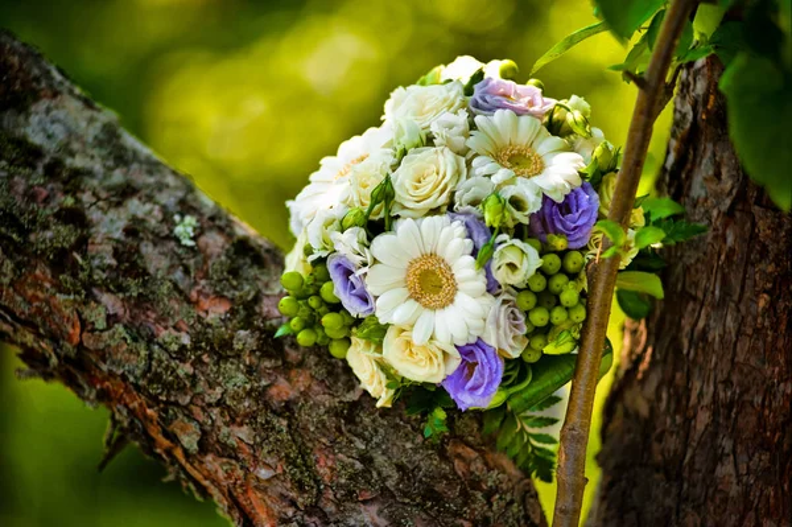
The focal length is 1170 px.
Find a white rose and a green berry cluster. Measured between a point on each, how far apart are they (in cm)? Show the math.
White rose: at (424, 102), depth: about 84.8 cm
Green berry cluster: at (552, 300), depth: about 78.9 cm
Gap across the image: about 16.5 cm
Depth gap = 84.8 - 78.9 = 5.9 cm
Distance = sqrt(gap across the image^2 + depth gap^2) = sqrt(16.5^2 + 5.9^2) = 17.5 cm
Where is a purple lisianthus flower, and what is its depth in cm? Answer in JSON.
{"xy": [508, 98], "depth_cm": 83.6}
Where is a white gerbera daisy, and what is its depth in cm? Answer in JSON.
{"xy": [429, 280], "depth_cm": 78.3}
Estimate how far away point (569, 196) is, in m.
0.79
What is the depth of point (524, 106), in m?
0.82
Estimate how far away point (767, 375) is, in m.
0.88
